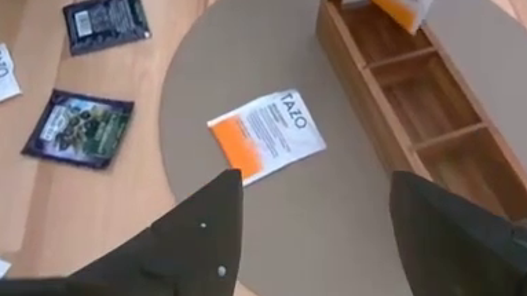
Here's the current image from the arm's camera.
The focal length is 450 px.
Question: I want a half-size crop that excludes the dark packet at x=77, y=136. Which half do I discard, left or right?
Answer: Left.

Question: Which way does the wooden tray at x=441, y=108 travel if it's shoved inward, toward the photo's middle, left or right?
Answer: Left.

